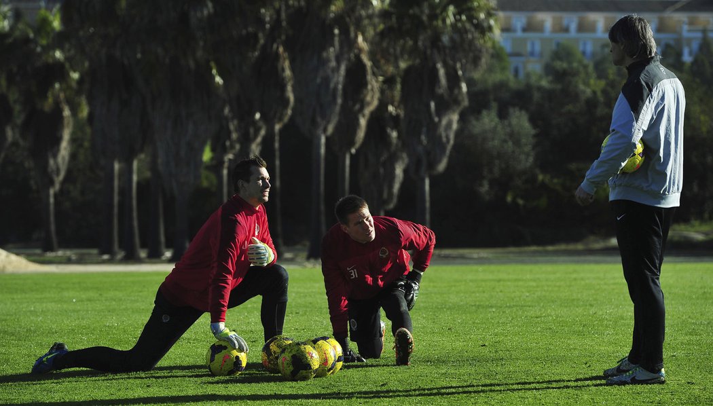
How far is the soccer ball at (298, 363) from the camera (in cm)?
680.5
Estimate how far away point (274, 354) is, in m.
7.102
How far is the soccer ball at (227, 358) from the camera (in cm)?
698.4
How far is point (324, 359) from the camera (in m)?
6.945
